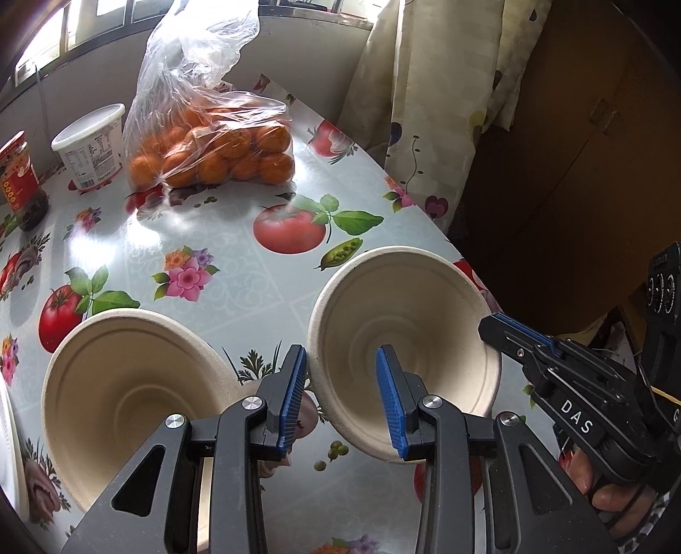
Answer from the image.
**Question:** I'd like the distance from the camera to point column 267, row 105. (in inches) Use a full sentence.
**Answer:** In camera coordinates, point column 267, row 105 has a depth of 9.8 inches.

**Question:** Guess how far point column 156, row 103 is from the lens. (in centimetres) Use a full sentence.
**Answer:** Point column 156, row 103 lies at roughly 17.3 centimetres from the camera.

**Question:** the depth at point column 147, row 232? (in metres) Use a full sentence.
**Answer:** In camera coordinates, point column 147, row 232 has a depth of 0.201 metres.

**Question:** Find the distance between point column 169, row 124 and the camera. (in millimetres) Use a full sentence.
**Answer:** Point column 169, row 124 is at a depth of 198 millimetres.

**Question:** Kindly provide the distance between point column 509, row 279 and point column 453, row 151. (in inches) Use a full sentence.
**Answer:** Measured point to point, point column 509, row 279 and point column 453, row 151 are 24.4 inches apart.

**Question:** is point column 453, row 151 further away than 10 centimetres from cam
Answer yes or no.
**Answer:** Yes

